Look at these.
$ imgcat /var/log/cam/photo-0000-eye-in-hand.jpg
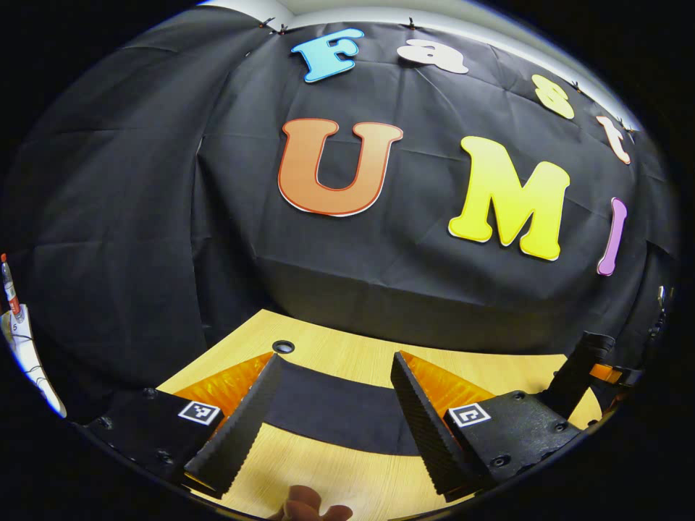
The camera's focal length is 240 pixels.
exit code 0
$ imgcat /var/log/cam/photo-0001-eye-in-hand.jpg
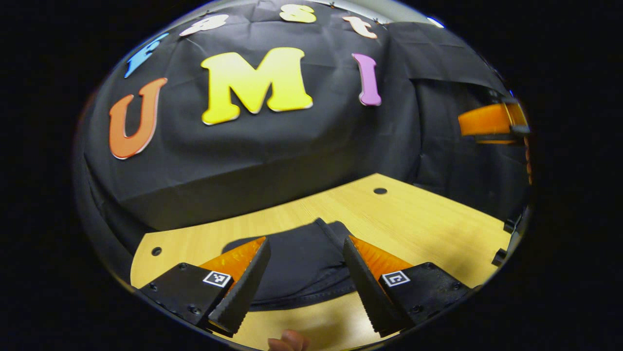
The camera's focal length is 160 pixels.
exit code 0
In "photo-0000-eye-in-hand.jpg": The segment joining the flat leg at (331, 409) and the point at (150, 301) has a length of 0.66 metres.
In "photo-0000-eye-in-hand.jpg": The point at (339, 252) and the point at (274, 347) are 0.31 metres apart.
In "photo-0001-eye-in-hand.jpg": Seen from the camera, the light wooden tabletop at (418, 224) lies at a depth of 0.32 metres.
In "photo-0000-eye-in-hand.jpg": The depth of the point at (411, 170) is 0.50 metres.
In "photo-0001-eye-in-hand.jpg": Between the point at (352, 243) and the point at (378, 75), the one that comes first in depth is the point at (352, 243).
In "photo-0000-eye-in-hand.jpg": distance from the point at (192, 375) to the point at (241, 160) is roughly 0.65 metres
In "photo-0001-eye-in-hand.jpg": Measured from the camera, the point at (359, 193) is 0.53 metres away.
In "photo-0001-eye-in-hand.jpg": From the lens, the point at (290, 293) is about 0.20 metres away.
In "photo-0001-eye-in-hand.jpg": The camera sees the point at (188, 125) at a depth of 0.31 metres.
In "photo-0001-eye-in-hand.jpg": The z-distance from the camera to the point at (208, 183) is 0.38 metres.
